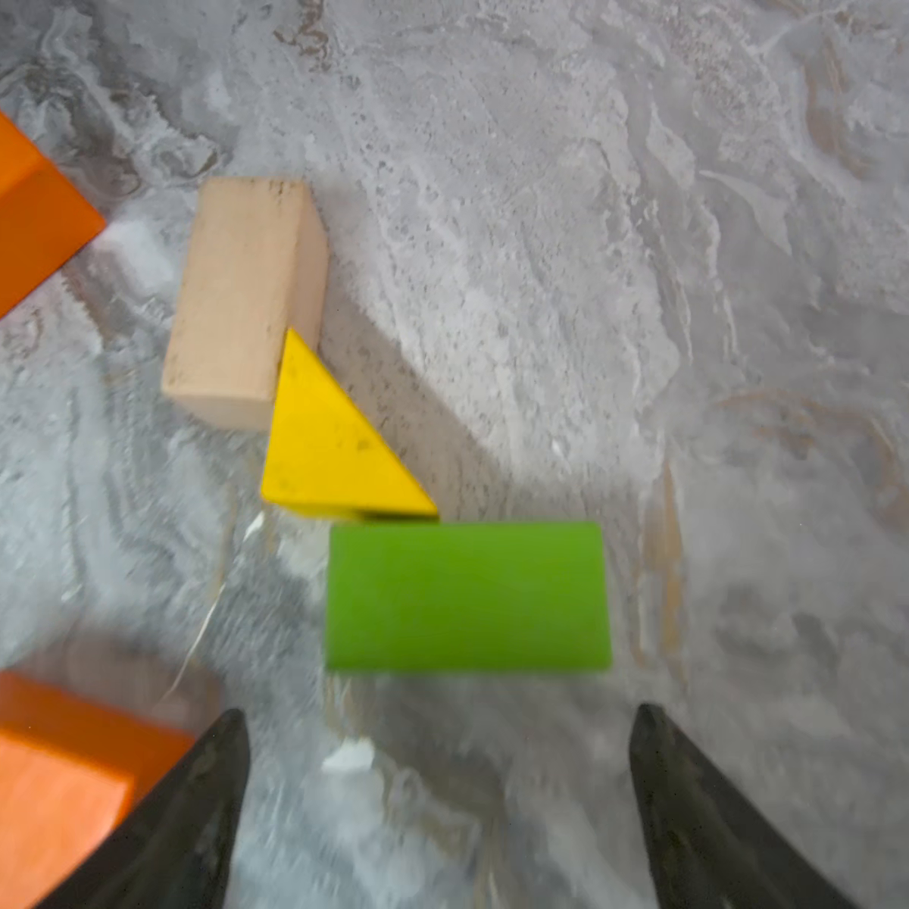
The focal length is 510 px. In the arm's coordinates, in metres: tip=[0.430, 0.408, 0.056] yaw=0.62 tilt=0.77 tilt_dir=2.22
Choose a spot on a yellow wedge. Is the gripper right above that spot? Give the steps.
Yellow wedge: pixel (326, 442)
Spot straight below the gripper: (451, 707)
Error right in the image: about -0.030 m
Error up in the image: about 0.057 m
Image right, in the arm's axes = (cos(yaw), sin(yaw)) = (cos(0.62), sin(0.62)) = (0.814, 0.581)
Image up, in the arm's axes = (-sin(yaw), cos(yaw)) = (-0.581, 0.814)
Move = error right * image right + error up * image up = -0.030 * (0.814, 0.581) + 0.057 * (-0.581, 0.814) = (-0.058, 0.029) m
New position = tip + move = (0.430, 0.408) + (-0.058, 0.029) = (0.372, 0.437) m
Distance to move = sqrt((-0.058)^2 + 0.029^2) = 0.065 m
Lined up (within 0.02 m)? 0.065 >= 0.02, so no
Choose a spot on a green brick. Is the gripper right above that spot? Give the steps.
Green brick: pixel (466, 595)
Spot straight below the gripper: (451, 707)
Error right in the image: about 0.003 m
Error up in the image: about 0.025 m
Image right, in the arm's axes = (cos(yaw), sin(yaw)) = (cos(0.62), sin(0.62)) = (0.814, 0.581)
Image up, in the arm's axes = (-sin(yaw), cos(yaw)) = (-0.581, 0.814)
Move = error right * image right + error up * image up = 0.003 * (0.814, 0.581) + 0.025 * (-0.581, 0.814) = (-0.012, 0.022) m
New position = tip + move = (0.430, 0.408) + (-0.012, 0.022) = (0.418, 0.430) m
Distance to move = sqrt((-0.012)^2 + 0.022^2) = 0.025 m
Lined up (within 0.02 m)? 0.025 >= 0.02, so no
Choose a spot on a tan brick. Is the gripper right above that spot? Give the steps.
Tan brick: pixel (243, 298)
Spot straight below the gripper: (451, 707)
Error right in the image: about -0.053 m
Error up in the image: about 0.092 m
Image right, in the arm's axes = (cos(yaw), sin(yaw)) = (cos(0.62), sin(0.62)) = (0.814, 0.581)
Image up, in the arm's axes = (-sin(yaw), cos(yaw)) = (-0.581, 0.814)
Move = error right * image right + error up * image up = -0.053 * (0.814, 0.581) + 0.092 * (-0.581, 0.814) = (-0.097, 0.044) m
New position = tip + move = (0.430, 0.408) + (-0.097, 0.044) = (0.333, 0.452) m
Distance to move = sqrt((-0.097)^2 + 0.044^2) = 0.107 m
Lined up (within 0.02 m)? 0.107 >= 0.02, so no
